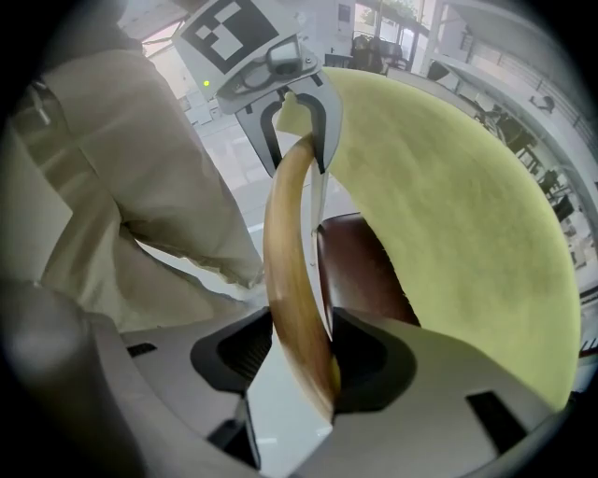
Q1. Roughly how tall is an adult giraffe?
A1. About 5 metres

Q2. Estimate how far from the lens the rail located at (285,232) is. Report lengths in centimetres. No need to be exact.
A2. 10 cm.

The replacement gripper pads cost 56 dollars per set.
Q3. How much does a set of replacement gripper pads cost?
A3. A set costs 56 dollars.

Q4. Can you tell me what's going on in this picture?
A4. In a wide fisheye view of a bright indoor space, a curved yellowish-brown object is held between two grippers, with a round yellow-green surface and someone's beige trousers nearby.

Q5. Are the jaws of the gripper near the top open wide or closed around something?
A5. Closed around something

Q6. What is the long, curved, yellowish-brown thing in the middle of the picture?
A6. It looks like a banana.

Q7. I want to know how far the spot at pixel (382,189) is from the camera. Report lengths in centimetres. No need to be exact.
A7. 20 cm.

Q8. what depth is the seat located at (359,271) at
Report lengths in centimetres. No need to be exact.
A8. 20 cm.

